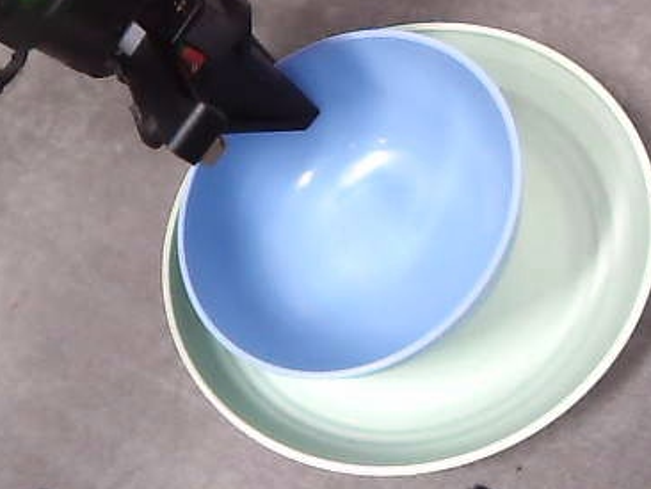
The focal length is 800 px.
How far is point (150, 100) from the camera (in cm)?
28.6
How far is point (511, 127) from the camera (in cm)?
29.2
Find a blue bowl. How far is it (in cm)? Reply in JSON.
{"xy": [338, 244], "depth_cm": 34.7}
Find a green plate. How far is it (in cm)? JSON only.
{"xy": [559, 315], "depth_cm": 31.6}
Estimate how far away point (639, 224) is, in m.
0.30
